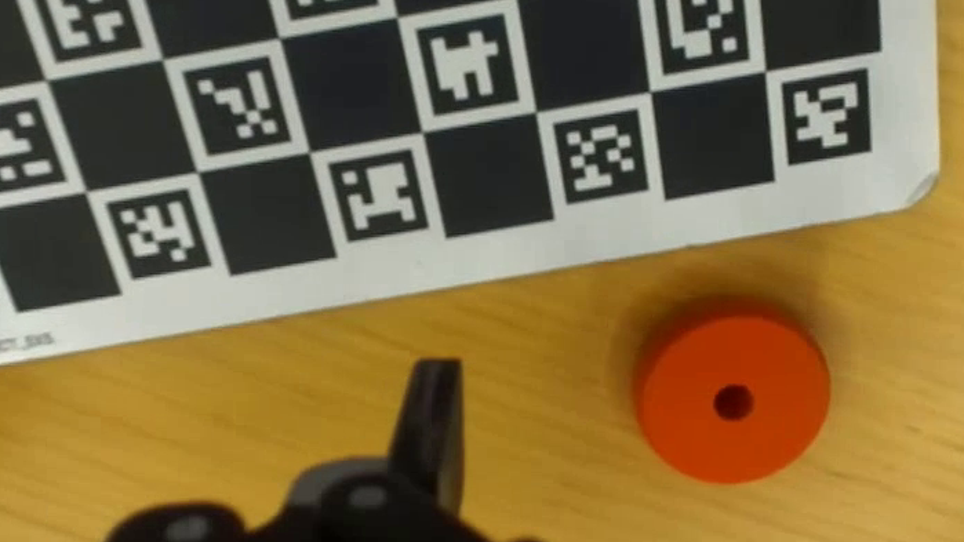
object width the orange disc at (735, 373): 4 centimetres
